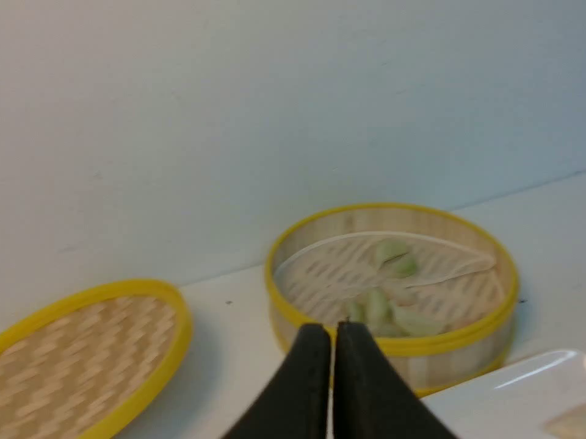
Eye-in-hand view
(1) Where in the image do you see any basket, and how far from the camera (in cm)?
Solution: column 452, row 347, 46.4 cm
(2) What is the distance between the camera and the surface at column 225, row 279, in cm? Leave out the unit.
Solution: 67.4
